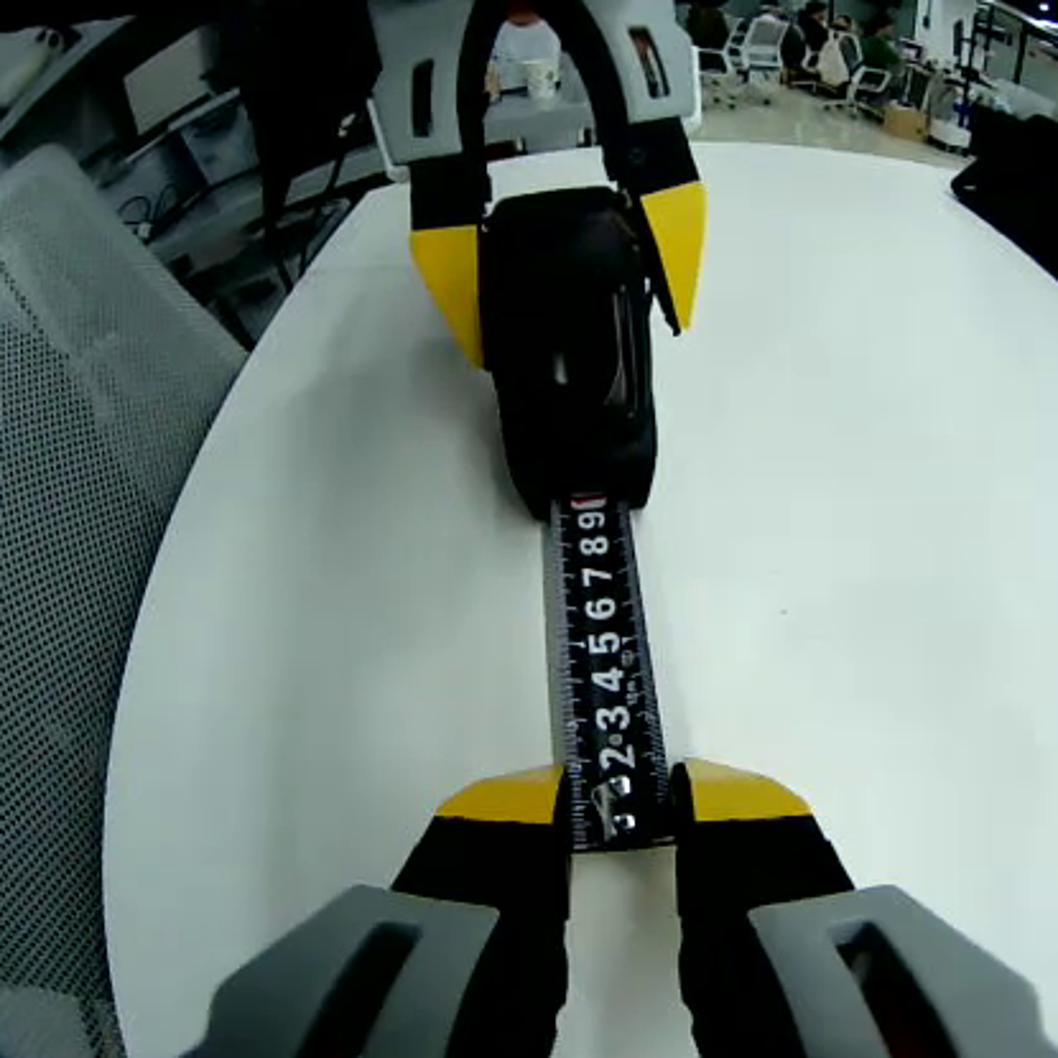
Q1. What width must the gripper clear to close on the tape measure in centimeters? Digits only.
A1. 2.5

